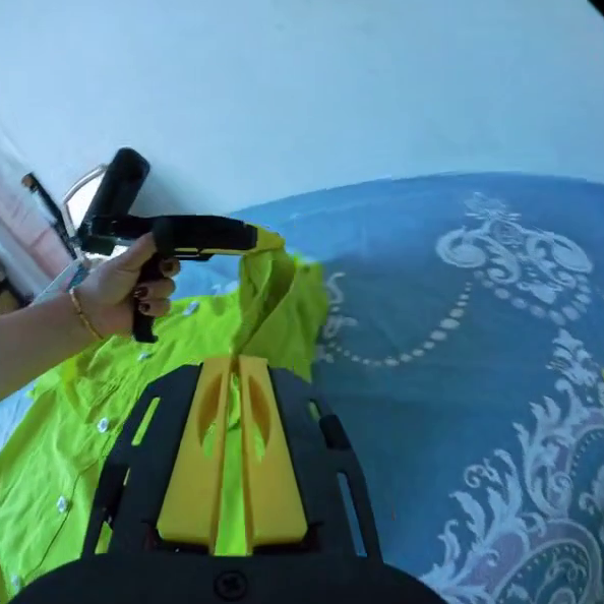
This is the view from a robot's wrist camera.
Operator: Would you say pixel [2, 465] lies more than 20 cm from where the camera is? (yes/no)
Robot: Yes
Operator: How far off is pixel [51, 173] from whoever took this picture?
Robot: 76.9 cm
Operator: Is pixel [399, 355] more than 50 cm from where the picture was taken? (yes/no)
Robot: No
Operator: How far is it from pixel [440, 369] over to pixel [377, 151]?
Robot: 50.7 cm
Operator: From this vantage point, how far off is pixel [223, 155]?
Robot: 65.7 cm
